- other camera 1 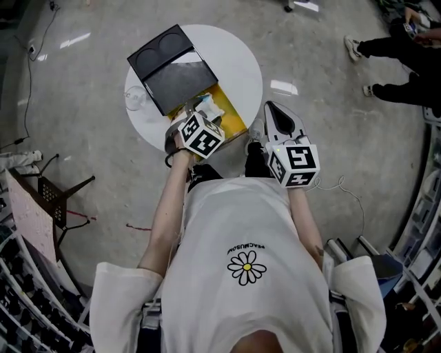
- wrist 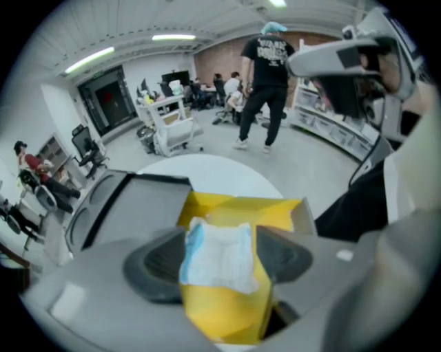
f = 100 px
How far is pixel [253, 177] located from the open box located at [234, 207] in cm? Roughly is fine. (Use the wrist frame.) About 11cm.
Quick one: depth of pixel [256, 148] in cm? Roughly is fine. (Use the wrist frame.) Depth: 153cm.
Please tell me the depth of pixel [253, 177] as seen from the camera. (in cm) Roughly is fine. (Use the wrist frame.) Looks like 25cm.
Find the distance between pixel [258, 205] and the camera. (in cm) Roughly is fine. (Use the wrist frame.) The camera is 16cm from pixel [258, 205].
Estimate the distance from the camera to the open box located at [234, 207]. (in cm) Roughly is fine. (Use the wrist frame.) It's about 18cm away.
